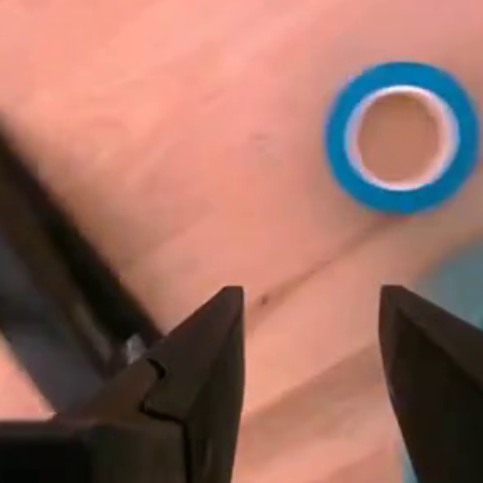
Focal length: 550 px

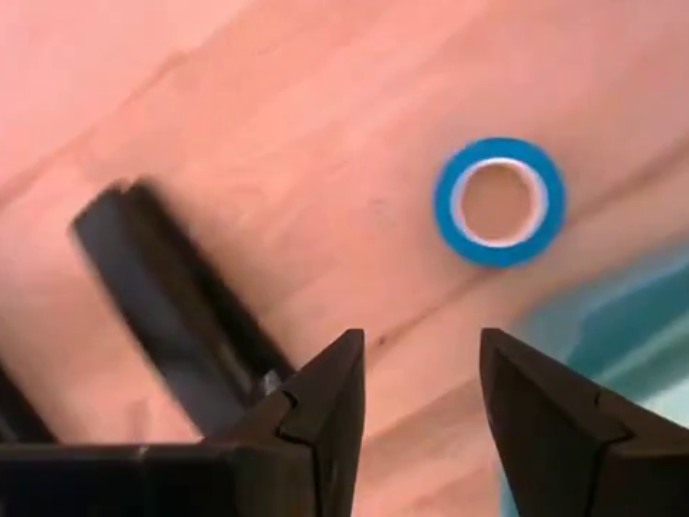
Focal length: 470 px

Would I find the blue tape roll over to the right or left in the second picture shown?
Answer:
Right
